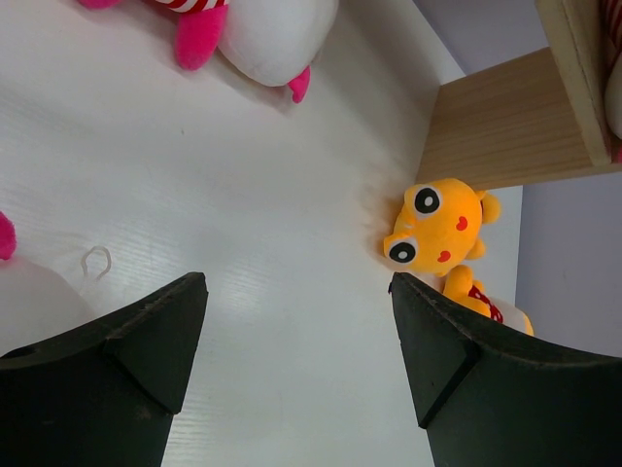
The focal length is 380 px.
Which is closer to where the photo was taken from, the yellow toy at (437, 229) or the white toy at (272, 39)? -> the white toy
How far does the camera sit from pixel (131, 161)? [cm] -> 25.8 cm
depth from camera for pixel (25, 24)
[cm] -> 22.1 cm
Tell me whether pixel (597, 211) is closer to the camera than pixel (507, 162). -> no
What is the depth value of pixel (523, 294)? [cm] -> 78.8 cm
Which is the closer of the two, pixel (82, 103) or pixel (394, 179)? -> pixel (82, 103)
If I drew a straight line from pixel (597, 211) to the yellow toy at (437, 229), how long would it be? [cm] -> 55.0 cm
